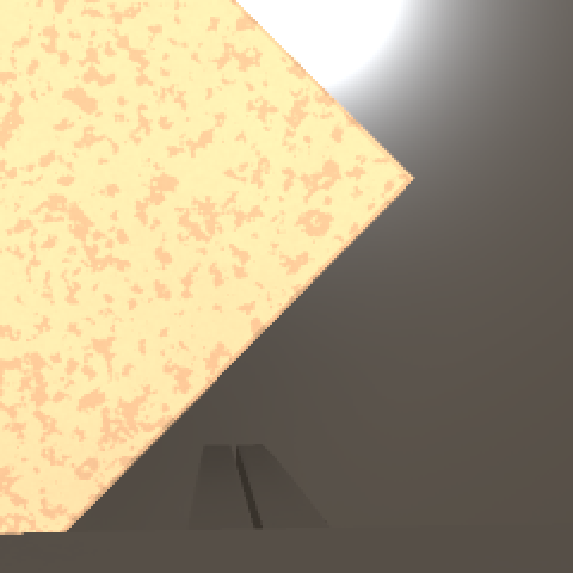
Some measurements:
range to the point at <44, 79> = 13.6 centimeters.
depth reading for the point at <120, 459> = 14.5 centimeters.
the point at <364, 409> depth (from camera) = 19.4 centimeters.
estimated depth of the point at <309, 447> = 19.4 centimeters.
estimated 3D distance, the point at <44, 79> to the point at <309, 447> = 9.2 centimeters.
